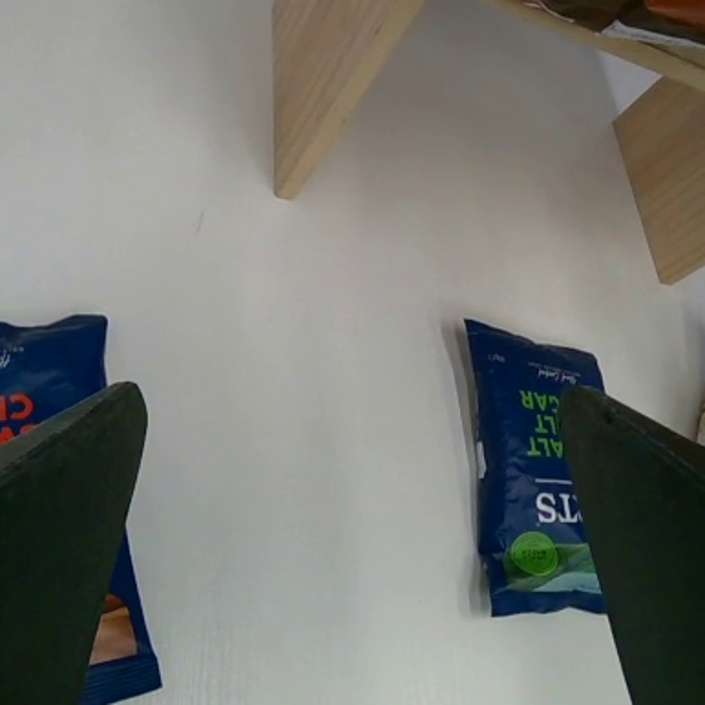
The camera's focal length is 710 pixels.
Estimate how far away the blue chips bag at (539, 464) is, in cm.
48.0
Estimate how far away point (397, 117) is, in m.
0.607
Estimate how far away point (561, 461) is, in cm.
47.6
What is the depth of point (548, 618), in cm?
45.9
